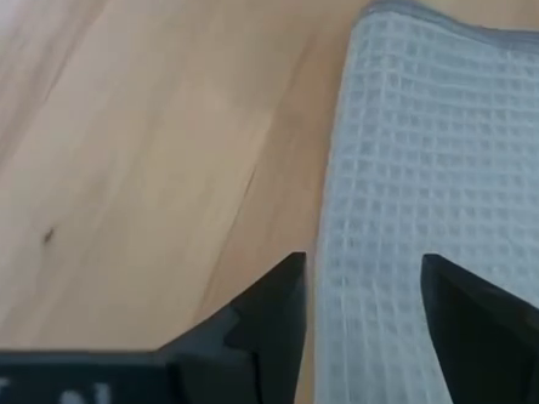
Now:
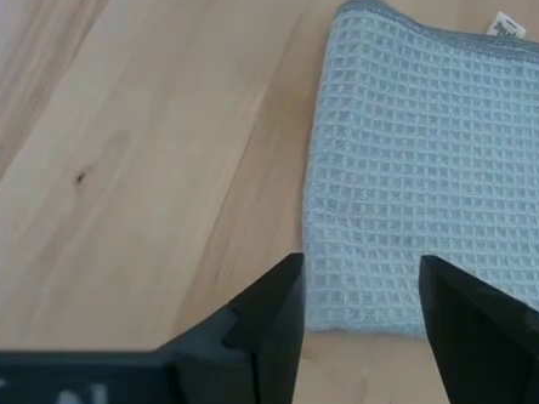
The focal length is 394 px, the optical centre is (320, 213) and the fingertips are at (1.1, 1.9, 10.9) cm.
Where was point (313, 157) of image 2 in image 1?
[331, 186]
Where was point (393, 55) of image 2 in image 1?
[430, 66]
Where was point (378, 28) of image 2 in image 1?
[409, 33]
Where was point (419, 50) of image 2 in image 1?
[464, 57]
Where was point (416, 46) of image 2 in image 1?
[461, 53]
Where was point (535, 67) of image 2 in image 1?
out of view
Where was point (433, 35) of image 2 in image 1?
[483, 37]
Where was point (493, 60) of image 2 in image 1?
out of view
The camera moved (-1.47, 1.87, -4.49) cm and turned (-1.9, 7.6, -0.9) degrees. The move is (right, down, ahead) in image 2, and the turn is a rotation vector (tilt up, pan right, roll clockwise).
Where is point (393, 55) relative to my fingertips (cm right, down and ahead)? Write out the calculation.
Match in image 1: (430, 66)
Lens distortion: small
With the camera's turn undone = (430, 66) rotated by (1.9, -7.6, 0.9) degrees = (379, 57)
Disparity in x = 379 − 393 = -14 px
Pixels from centre = 379 − 320 = 59 px
Depth = (focal length × move right − pixels from centre × move ahead) / disparity = (394 × (-1.47) − 59 × (-4.49)) / (-14) = (-579.18 − (-264.91)) / (-14) = -314.27 / (-14) = 22.4 cm
Right of the camera = (x − centre x) × depth / focal length = (393 − 320) × 22.4 / 394 = 4.2 cm
Down from the camera = (y − centre y) × depth / focal length = (55 − 213) × 22.4 / 394 = -9.0 cm
From the fingertips = (right, down, depth) − fingertips = (4.2, -9.0, 22.4) − (1.1, 1.9, 10.9) = (3.1, -10.9, 11.5) cm
Between the fingers? no
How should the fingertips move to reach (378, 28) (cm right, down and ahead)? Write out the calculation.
Match in image 1: (409, 33)
Lens distortion: small
With the camera's turn undone = (409, 33) rotated by (1.9, -7.6, 0.9) degrees = (359, 22)
Disparity in x = 359 − 378 = -19 px
Pixels from centre = 359 − 320 = 39 px
Depth = (focal length × move right − pixels from centre × move ahead) / disparity = (394 × (-1.47) − 39 × (-4.49)) / (-19) = (-579.18 − (-175.11)) / (-19) = -404.07 / (-19) = 21.3 cm
Right of the camera = (x − centre x) × depth / focal length = (378 − 320) × 21.3 / 394 = 3.1 cm
Down from the camera = (y − centre y) × depth / focal length = (28 − 213) × 21.3 / 394 = -10.0 cm
From the fingertips = (right, down, depth) − fingertips = (3.1, -10.0, 21.3) − (1.1, 1.9, 10.9) = (2.0, -11.9, 10.4) cm
Between the fingers? no
